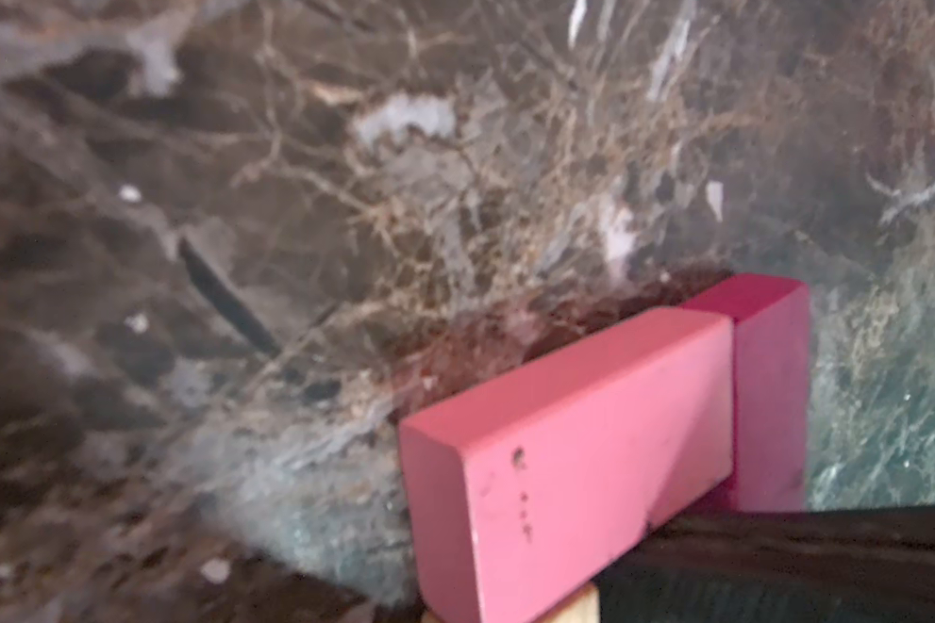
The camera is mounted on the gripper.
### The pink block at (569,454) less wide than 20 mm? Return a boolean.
False

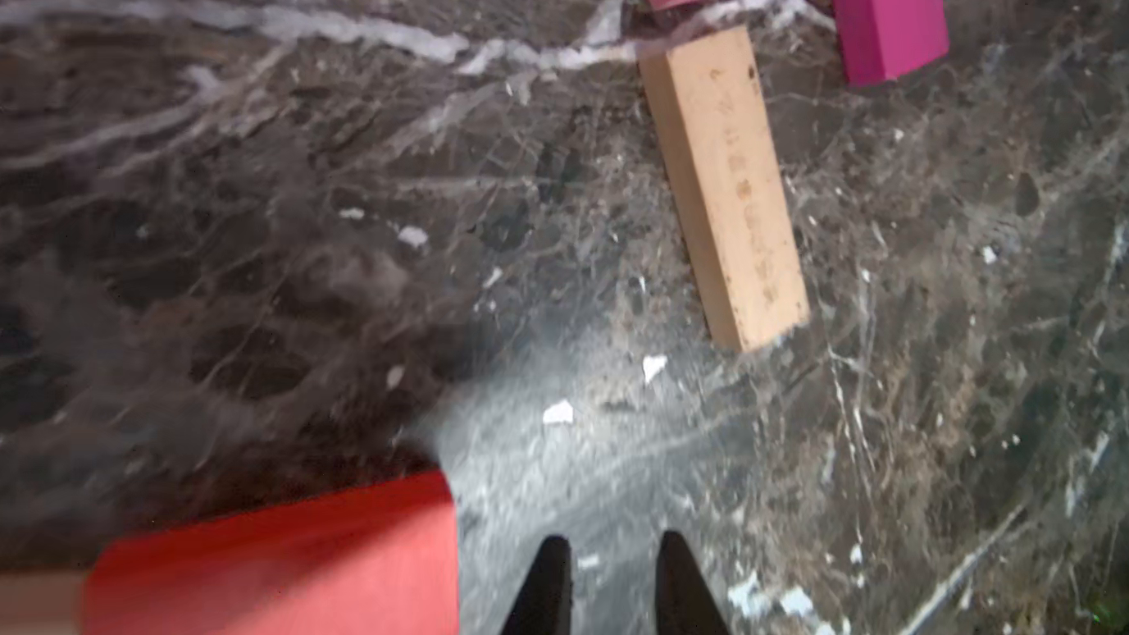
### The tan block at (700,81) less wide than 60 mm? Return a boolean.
True

